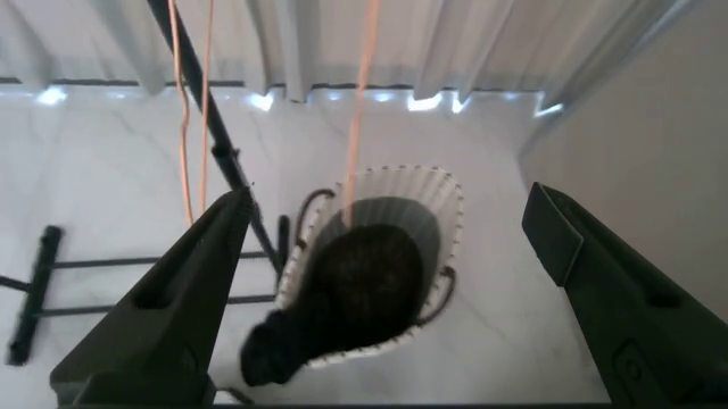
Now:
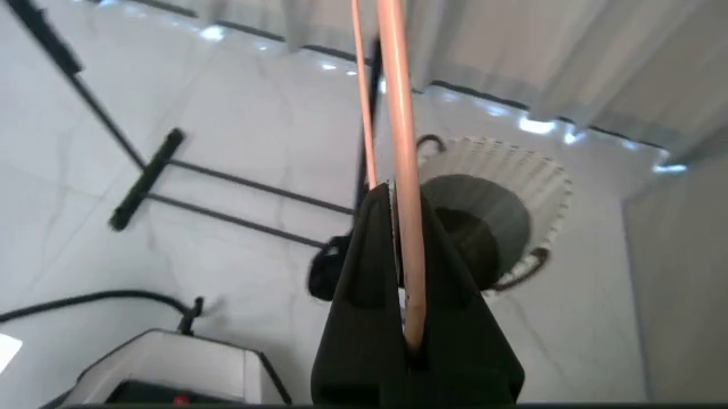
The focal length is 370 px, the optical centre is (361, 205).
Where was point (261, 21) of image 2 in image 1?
[103, 69]
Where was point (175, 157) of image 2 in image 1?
[60, 259]
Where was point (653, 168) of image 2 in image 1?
[535, 114]
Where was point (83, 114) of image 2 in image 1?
out of view
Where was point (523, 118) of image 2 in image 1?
[410, 98]
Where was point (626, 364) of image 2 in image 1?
[553, 305]
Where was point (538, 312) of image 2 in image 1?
[471, 288]
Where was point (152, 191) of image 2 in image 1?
[47, 307]
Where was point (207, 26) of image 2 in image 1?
[43, 89]
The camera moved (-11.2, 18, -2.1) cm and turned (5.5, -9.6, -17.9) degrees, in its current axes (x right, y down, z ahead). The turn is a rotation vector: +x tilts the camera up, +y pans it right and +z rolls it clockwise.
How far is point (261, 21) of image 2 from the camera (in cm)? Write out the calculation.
Match in image 1: (103, 69)
Lens distortion: small
Corrected for the turn = (103, 69) rotated by (-5.5, 9.6, 17.9) degrees = (233, 62)
Shift in y = 62 − 21 = 41 px
Pixels from centre = 62 − 205 = -143 px
Depth = (focal length × move down − pixels from centre × move ahead) / shift = (370 × 18 − (-143) × (-2.1)) / 41 = (6660 − 300.3) / 41 = 6359.7 / 41 = 155.1 cm
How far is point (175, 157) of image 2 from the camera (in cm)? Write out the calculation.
Match in image 1: (60, 259)
Lens distortion: small
Corrected for the turn = (60, 259) rotated by (-5.5, 9.6, 17.9) degrees = (142, 210)
Shift in y = 210 − 157 = 53 px
Pixels from centre = 210 − 205 = 5 px
Depth = (focal length × move down − pixels from centre × move ahead) / shift = (370 × 18 − 5 × (-2.1)) / 53 = (6660 − (-10.5)) / 53 = 6670.5 / 53 = 125.9 cm
